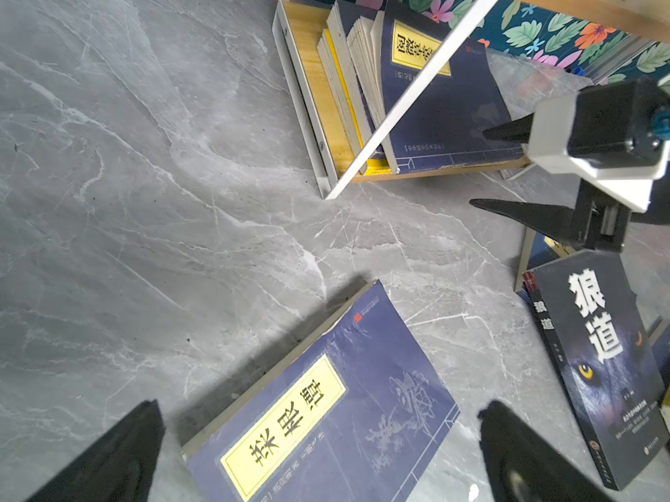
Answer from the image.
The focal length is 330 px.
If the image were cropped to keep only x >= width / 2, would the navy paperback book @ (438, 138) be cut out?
No.

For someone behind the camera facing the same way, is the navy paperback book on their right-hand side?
Yes.

